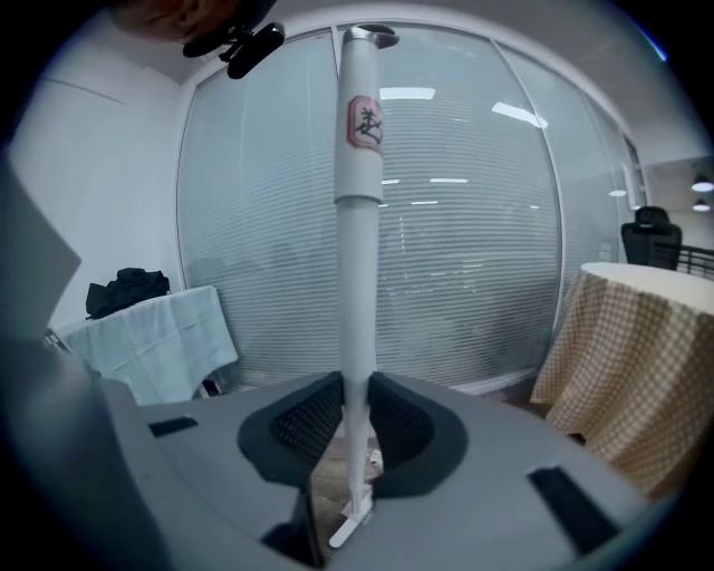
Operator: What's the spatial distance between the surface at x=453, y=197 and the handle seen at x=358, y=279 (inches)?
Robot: 28.5
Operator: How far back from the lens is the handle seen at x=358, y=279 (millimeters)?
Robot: 88
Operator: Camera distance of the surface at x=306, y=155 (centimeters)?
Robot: 59.3
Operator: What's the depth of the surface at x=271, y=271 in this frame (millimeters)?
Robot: 711
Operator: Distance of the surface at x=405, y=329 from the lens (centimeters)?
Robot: 71.4
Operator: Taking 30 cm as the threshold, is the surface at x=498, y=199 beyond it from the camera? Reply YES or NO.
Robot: YES
